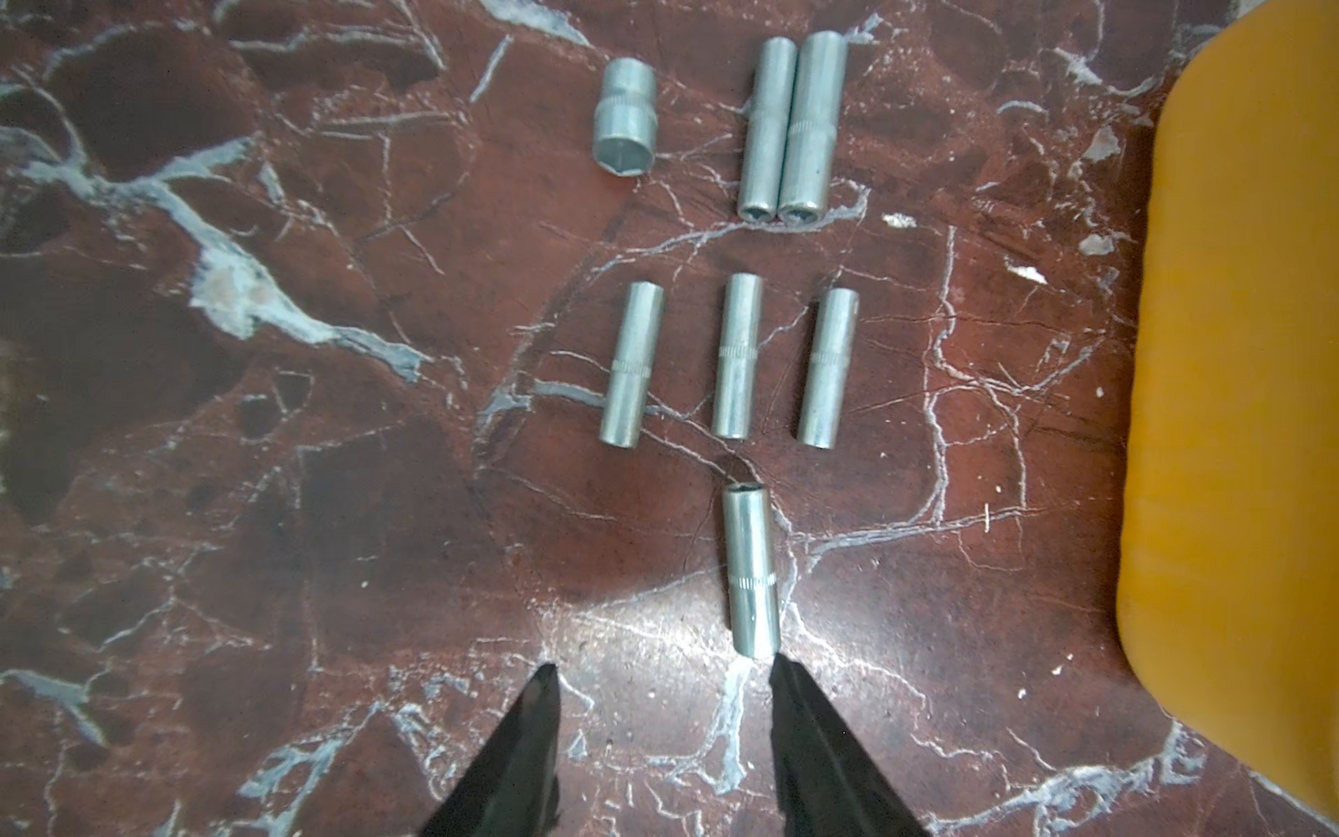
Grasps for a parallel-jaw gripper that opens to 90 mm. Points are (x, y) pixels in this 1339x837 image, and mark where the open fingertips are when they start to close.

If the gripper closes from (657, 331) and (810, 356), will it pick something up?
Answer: No

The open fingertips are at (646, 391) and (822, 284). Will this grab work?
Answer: No

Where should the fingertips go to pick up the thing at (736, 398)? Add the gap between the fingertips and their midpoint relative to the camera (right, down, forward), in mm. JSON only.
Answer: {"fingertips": [[695, 346], [774, 355]], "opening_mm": 25, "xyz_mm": [21, -19, 148]}

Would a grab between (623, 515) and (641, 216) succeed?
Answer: Yes

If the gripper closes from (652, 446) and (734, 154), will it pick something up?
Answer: No

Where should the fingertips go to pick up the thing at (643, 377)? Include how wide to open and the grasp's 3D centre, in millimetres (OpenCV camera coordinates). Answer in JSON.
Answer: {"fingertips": [[576, 354], [686, 378]], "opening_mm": 34, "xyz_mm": [-11, -14, 144]}

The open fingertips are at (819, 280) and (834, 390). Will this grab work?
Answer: No

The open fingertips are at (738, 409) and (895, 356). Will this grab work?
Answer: No

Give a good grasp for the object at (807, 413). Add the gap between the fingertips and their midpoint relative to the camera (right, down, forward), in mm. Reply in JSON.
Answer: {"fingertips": [[805, 476], [836, 261]], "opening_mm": 65, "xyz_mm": [49, -14, 151]}

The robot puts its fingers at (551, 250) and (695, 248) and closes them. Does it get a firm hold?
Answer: No

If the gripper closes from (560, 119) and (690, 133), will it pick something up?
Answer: Yes

